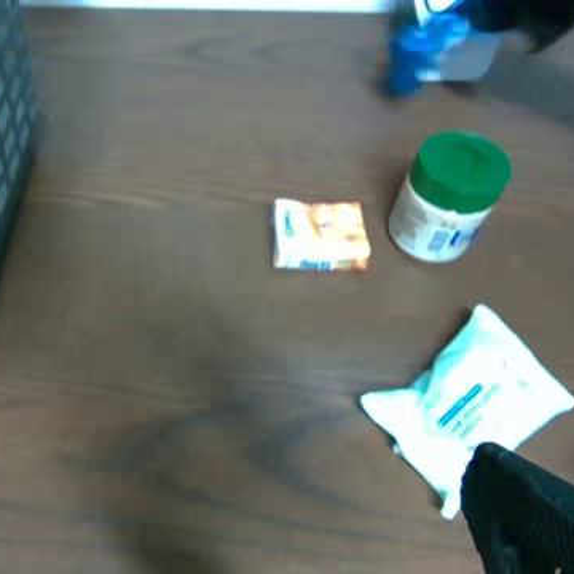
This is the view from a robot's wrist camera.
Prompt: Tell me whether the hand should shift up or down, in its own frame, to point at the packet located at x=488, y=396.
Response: down

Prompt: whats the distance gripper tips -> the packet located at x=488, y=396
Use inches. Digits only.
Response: 11.5

